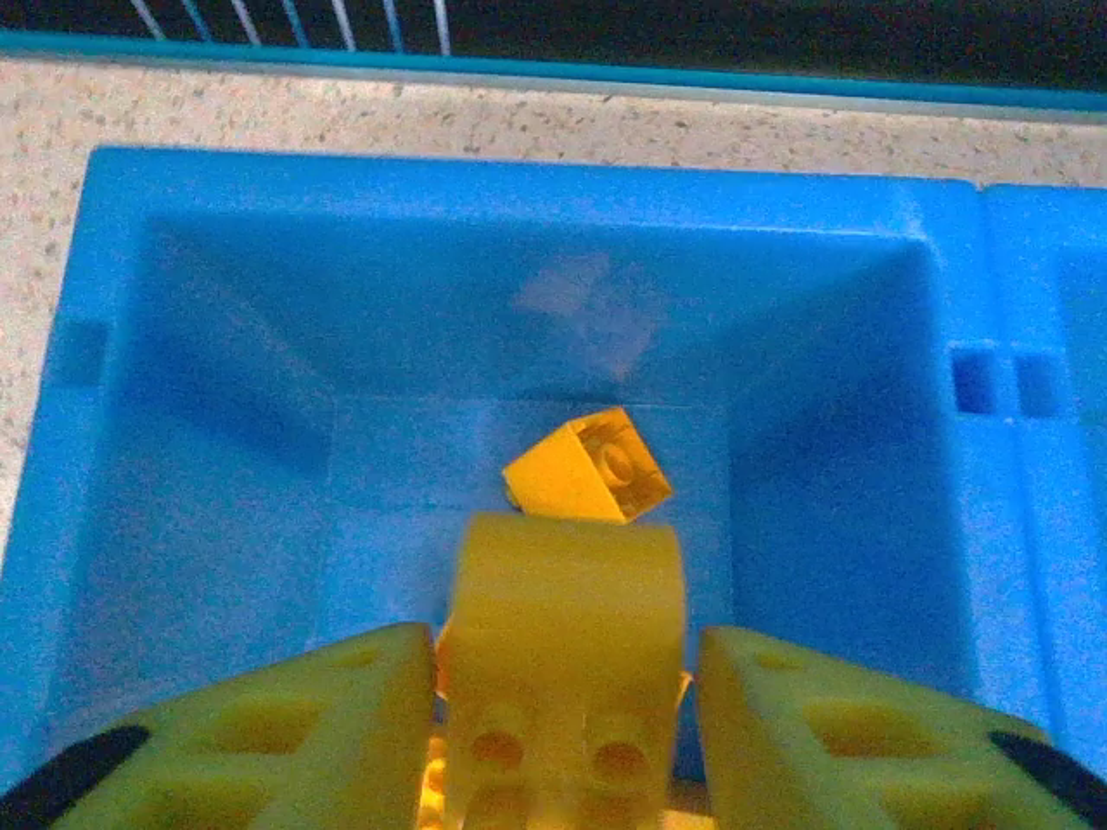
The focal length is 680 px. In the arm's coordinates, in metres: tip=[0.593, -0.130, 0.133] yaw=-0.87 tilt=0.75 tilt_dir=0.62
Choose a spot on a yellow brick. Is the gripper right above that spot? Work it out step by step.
Yellow brick: at (563, 588)
Where the gripper would land: (562, 661)
Error right in the image ≈ -0.001 m
Error up in the image ≈ 0.010 m
Image right, in the arm's axes = (cos(yaw), sin(yaw)) = (cos(-0.87), sin(-0.87)) = (0.645, -0.764)
Image up, in the arm's axes = (-sin(yaw), cos(yaw)) = (0.764, 0.645)
Move = error right × image right + error up × image up = -0.001 × (0.645, -0.764) + 0.010 × (0.764, 0.645) = (0.007, 0.007) m
Goal = tip + move = (0.593, -0.130) + (0.007, 0.007) = (0.600, -0.123) m
Distance to move = √(0.007² + 0.007²) = 0.010 m
Lined up (within 0.02 m)? 0.010 < 0.02, so yes
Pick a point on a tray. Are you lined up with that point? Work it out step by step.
Tray: at (519, 225)
Where the gripper would land: (562, 661)
Error right in the image ≈ -0.008 m
Error up in the image ≈ 0.068 m
Image right, in the arm's axes = (cos(yaw), sin(yaw)) = (cos(-0.87), sin(-0.87)) = (0.645, -0.764)
Image up, in the arm's axes = (-sin(yaw), cos(yaw)) = (0.764, 0.645)
Move = error right × image right + error up × image up = -0.008 × (0.645, -0.764) + 0.068 × (0.764, 0.645) = (0.047, 0.050) m
Goal = tip + move = (0.593, -0.130) + (0.047, 0.050) = (0.640, -0.080) m
Distance to move = √(0.047² + 0.050²) = 0.069 m
Lined up (within 0.02 m)? 0.069 ≥ 0.02, so no
